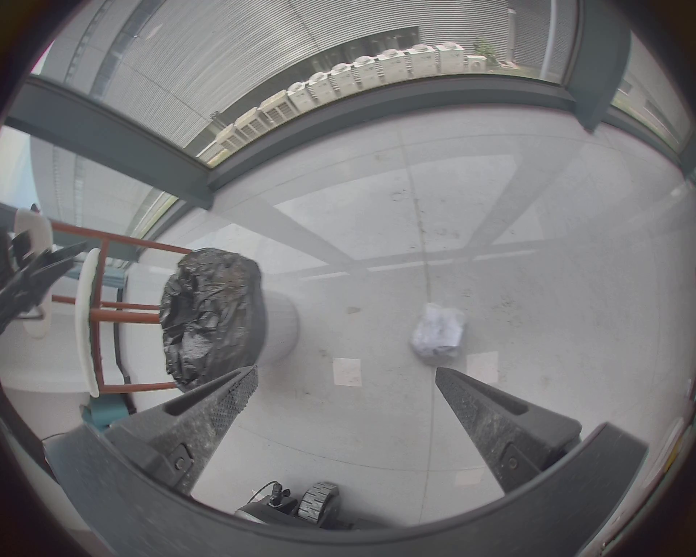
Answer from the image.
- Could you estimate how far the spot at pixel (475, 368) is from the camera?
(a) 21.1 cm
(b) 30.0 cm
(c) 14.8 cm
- b
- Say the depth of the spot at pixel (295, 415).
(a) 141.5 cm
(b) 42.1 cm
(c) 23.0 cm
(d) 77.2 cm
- b
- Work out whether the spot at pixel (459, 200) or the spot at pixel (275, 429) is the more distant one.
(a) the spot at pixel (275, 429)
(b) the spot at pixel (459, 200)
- a
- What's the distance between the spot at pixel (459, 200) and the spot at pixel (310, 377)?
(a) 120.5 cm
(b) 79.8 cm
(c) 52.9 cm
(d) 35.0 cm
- c
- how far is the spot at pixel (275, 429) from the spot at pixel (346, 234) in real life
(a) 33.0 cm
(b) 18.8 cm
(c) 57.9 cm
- c
